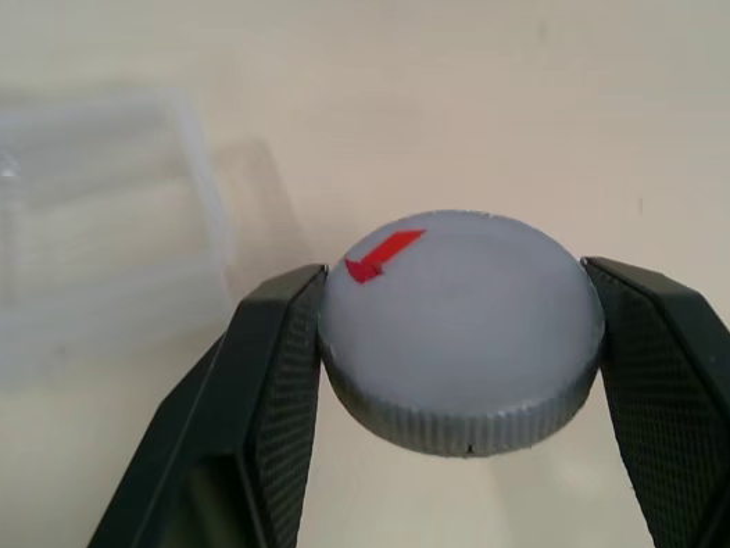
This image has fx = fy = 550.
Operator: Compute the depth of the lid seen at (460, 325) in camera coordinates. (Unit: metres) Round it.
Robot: 0.09 m.
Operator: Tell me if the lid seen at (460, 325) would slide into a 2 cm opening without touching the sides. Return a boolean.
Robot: False
